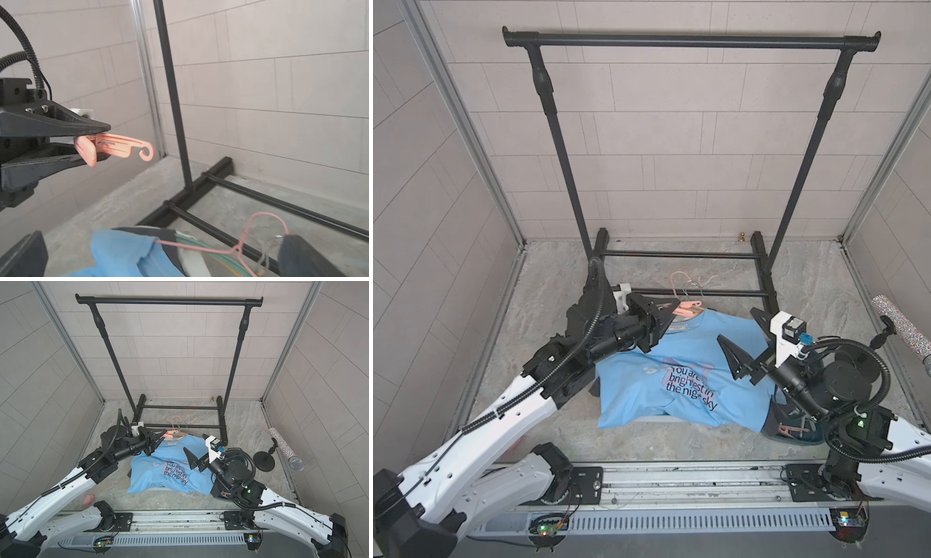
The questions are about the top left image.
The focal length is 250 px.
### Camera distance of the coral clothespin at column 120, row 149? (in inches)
7.9 inches

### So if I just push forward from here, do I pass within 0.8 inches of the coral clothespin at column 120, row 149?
No

